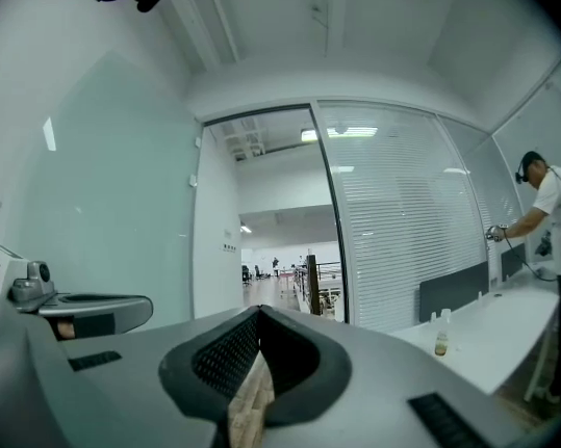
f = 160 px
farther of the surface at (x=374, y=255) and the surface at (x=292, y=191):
The surface at (x=292, y=191).
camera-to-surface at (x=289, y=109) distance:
108.0 cm.
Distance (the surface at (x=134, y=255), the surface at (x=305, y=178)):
270.7 cm.
